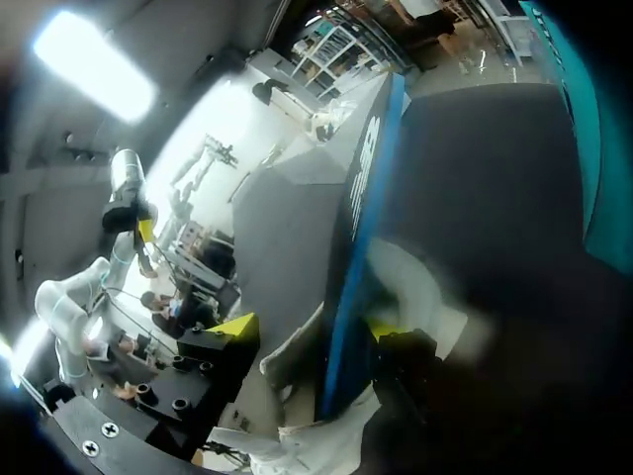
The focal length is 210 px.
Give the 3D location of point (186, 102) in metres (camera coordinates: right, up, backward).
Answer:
(-2.664, 2.952, -3.173)

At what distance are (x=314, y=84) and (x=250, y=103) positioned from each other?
162.7 centimetres

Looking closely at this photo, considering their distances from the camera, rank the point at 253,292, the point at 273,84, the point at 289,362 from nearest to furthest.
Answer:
the point at 289,362, the point at 253,292, the point at 273,84

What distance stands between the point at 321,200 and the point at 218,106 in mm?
4625

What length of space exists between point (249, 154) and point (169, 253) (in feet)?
10.441

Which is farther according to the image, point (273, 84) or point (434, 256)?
point (273, 84)

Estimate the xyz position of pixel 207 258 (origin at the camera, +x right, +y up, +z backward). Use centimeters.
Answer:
(-192.4, -35.1, -355.9)

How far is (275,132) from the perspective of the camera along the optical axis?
13.956 feet

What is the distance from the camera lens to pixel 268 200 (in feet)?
2.930

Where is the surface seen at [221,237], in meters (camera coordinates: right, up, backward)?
(-1.990, 0.043, -4.366)

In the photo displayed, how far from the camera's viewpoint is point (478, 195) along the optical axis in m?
0.170

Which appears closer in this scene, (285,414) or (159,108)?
(285,414)

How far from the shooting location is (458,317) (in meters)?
0.137

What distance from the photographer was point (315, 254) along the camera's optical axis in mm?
370

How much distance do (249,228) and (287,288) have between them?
1.912ft

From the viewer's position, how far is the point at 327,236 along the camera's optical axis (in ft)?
1.208

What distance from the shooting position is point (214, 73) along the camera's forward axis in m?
3.204

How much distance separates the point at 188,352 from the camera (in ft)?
0.228

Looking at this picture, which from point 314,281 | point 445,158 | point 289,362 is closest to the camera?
point 289,362

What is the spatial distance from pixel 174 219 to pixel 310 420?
1.756 m

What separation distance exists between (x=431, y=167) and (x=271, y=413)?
0.421 m

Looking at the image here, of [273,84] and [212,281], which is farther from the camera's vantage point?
[273,84]

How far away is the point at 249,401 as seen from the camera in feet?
0.891
